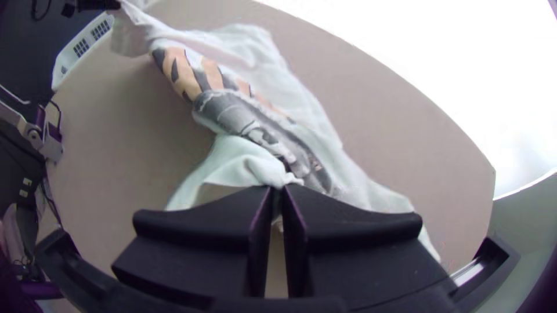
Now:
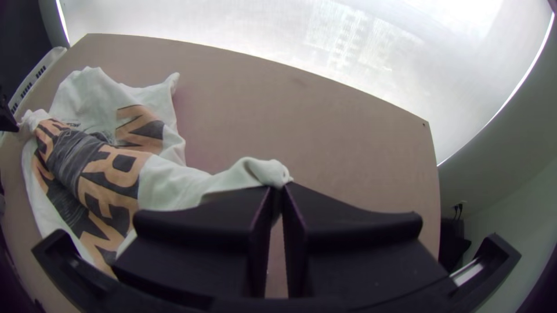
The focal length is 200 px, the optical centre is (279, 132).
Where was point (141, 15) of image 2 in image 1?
out of view
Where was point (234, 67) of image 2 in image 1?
[387, 81]
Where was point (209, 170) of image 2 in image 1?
[376, 176]
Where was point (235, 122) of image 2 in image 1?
[393, 138]
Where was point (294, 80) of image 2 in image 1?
[428, 109]
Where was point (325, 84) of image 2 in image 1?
[446, 120]
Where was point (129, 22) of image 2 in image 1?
out of view
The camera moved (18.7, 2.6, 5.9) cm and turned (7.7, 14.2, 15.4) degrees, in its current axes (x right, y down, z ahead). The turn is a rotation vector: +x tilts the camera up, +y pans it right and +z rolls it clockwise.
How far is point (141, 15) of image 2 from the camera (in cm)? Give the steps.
Match in image 1: out of view, so can't triangulate
Depth by eye ~ 40.6 cm
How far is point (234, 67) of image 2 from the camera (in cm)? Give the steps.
Match in image 1: (387, 81)
Lens distortion: too large to triangulate
Depth by eye ~ 36.4 cm
